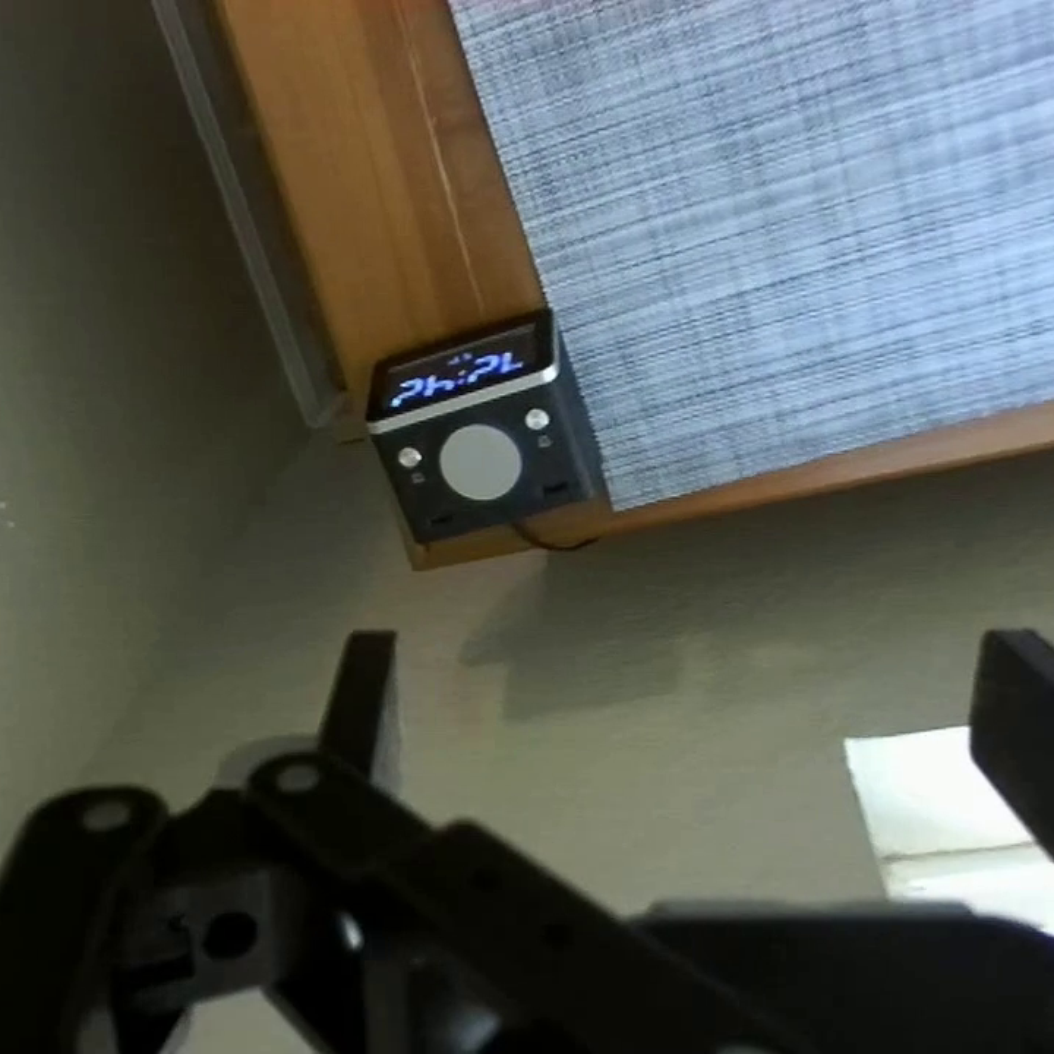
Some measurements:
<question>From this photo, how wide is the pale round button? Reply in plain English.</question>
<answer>Probably around 40 millimeters.</answer>
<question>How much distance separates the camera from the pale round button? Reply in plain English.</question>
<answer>Roughly 517 millimeters from the viewpoint.</answer>
